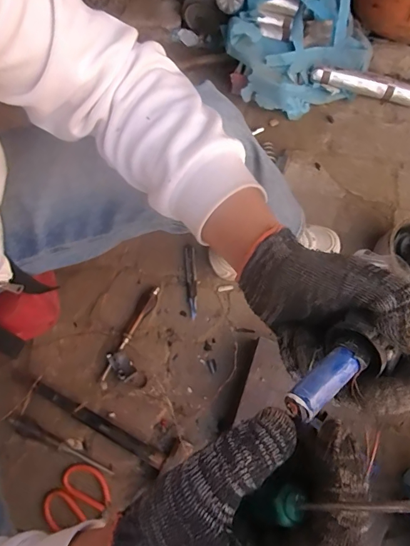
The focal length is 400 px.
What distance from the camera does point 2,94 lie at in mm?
288

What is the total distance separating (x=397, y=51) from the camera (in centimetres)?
95.0

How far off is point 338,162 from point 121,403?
0.70 meters

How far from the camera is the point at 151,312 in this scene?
32.62 inches

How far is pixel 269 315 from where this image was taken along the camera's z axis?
273mm

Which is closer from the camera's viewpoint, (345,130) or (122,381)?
(122,381)

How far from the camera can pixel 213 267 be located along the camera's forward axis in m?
0.82

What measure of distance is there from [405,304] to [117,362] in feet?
2.14

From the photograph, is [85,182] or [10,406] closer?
[85,182]

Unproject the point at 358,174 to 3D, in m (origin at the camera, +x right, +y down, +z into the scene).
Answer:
(0.356, -0.227, 0.900)

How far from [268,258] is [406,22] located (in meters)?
0.96

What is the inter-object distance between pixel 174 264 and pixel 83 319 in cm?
21.6

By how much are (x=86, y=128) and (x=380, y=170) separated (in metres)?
0.77

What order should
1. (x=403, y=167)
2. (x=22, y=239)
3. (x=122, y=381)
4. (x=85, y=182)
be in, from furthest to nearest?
1. (x=403, y=167)
2. (x=122, y=381)
3. (x=22, y=239)
4. (x=85, y=182)

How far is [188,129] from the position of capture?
30.0cm

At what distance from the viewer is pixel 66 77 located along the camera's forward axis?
28.3cm

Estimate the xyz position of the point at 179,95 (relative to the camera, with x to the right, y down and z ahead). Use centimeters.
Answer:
(-2.0, -14.1, 31.3)

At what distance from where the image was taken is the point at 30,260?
0.51 meters

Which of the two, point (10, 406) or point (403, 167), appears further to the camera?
point (403, 167)

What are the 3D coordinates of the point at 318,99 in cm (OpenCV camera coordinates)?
(27.5, -41.9, 93.5)

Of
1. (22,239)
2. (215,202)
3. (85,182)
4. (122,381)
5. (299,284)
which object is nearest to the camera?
(299,284)

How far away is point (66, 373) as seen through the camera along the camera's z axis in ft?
2.58
